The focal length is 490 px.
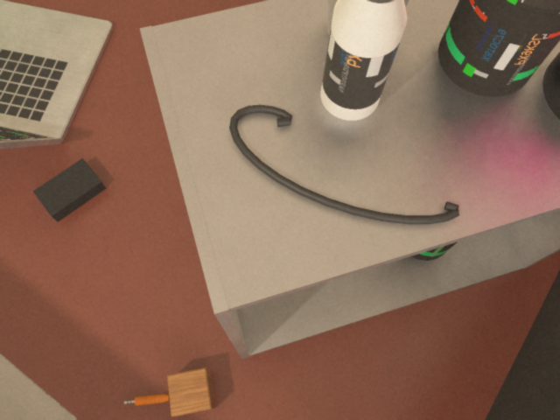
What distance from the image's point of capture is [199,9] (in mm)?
838

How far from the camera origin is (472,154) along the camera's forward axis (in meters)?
0.368

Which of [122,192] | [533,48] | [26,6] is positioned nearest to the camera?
[533,48]

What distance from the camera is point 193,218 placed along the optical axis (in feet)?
1.132

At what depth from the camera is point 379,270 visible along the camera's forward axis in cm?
66.3

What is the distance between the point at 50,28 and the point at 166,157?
0.308m

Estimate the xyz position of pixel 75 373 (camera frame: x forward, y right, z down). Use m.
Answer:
(0.617, -0.256, 0.205)

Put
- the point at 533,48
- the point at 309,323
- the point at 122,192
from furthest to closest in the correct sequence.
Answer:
the point at 122,192
the point at 309,323
the point at 533,48

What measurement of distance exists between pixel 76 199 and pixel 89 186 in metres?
0.024

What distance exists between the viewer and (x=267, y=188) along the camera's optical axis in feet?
1.165

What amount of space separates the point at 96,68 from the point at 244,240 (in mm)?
579

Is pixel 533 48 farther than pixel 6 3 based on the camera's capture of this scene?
No

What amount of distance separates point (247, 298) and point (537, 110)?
0.268m

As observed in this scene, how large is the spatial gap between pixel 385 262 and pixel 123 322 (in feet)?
1.392

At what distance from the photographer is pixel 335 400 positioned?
24.05 inches

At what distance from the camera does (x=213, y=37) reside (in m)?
0.405

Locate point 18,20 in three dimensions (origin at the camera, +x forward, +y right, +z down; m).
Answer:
(0.807, -0.429, -0.311)

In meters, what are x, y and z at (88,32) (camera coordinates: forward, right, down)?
(0.801, -0.311, -0.288)

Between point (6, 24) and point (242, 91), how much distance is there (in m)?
0.627

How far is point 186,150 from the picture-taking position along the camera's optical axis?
14.39 inches

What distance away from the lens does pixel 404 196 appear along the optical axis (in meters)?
0.355

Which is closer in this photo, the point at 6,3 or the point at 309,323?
the point at 309,323
